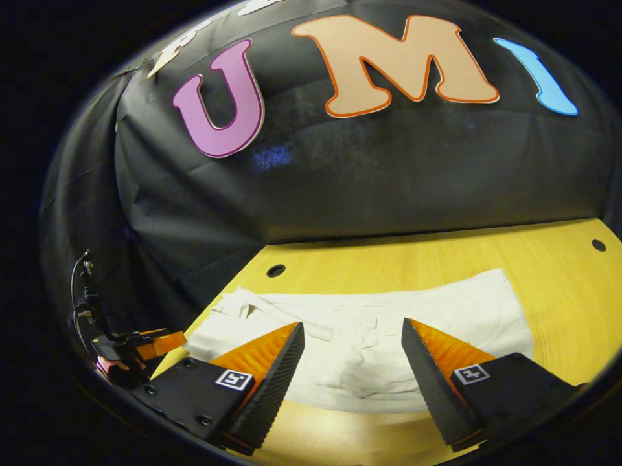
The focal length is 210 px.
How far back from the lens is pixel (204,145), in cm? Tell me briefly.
Relative to the camera, pixel (204,145) sits at a depth of 37.6 cm.
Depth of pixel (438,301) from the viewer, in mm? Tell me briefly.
From where the picture was taken, pixel (438,301) is about 242 mm away.
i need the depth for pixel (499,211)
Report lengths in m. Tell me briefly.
The range from the camera to pixel (499,211) is 0.310 m.
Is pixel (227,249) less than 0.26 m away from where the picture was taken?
no
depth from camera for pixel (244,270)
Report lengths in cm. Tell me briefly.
Pixel (244,270) appears at a camera distance of 59.6 cm.
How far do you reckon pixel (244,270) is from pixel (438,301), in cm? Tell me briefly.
A string stretched from pixel (244,270) to pixel (438,301) would measure 52.0 cm.
